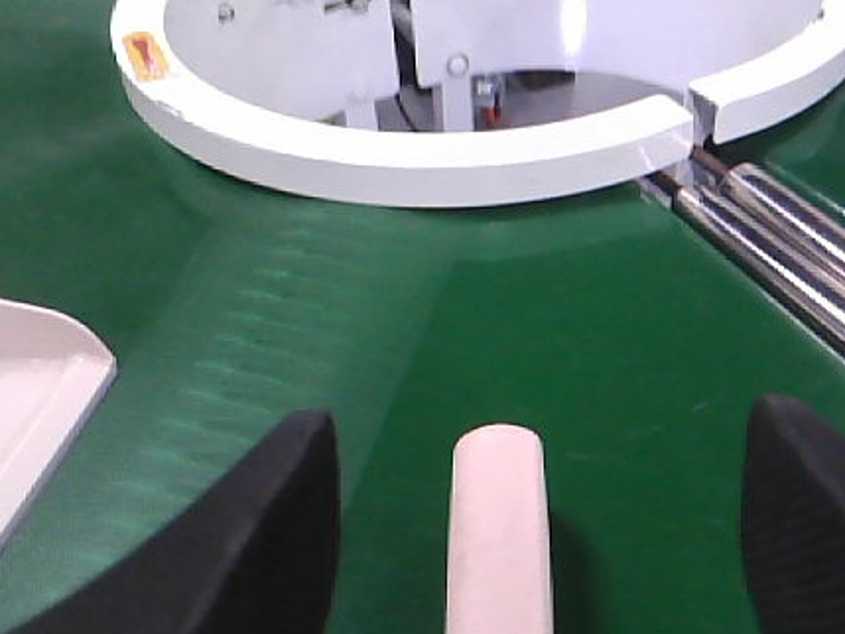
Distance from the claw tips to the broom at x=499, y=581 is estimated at 26 cm.
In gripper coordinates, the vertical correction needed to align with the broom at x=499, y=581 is 18 cm down.
